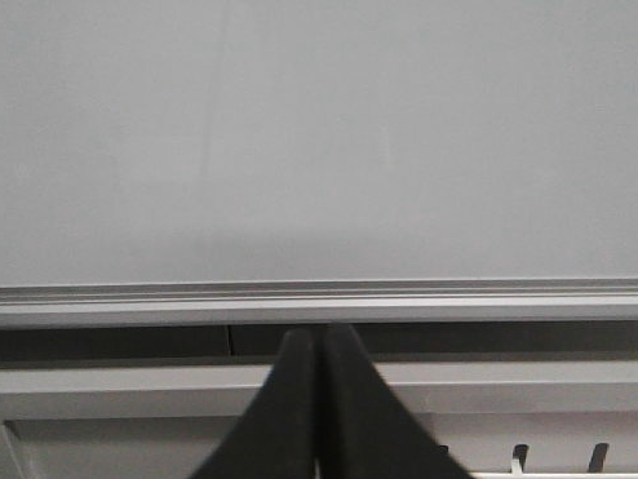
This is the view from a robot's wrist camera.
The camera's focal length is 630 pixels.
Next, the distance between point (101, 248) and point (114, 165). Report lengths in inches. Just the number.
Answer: 1.5
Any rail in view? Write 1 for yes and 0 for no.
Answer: 1
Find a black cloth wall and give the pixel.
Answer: No black cloth wall in this image.
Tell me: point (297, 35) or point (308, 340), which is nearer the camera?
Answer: point (308, 340)
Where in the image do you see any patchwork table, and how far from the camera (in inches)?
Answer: Not in frame.
